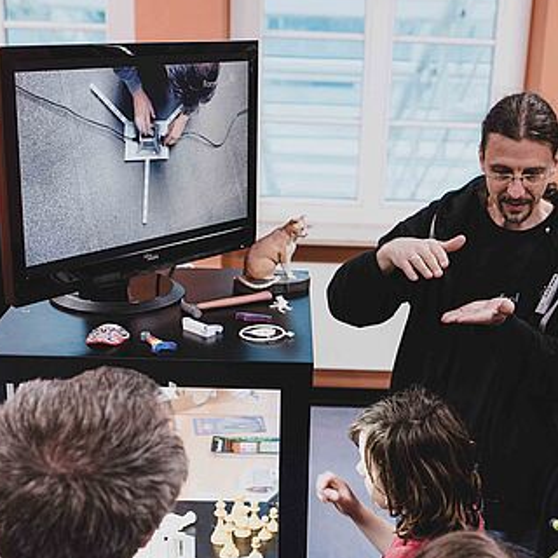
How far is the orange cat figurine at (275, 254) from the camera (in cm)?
229.8
